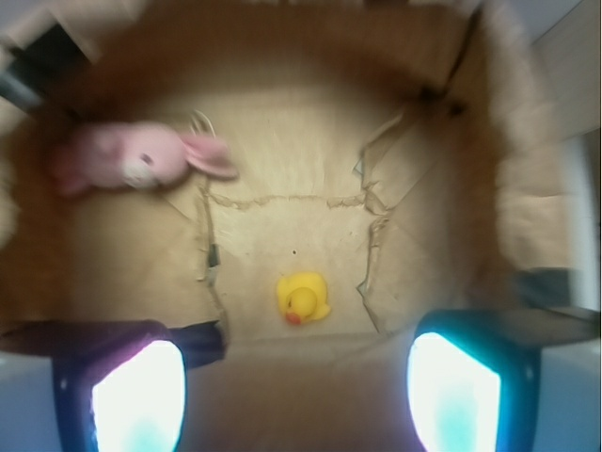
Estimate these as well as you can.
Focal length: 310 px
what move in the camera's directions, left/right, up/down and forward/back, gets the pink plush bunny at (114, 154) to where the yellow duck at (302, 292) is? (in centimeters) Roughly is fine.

right by 10 centimeters / down by 8 centimeters / forward by 2 centimeters

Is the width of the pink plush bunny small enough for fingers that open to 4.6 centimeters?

yes

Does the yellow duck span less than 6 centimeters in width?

yes

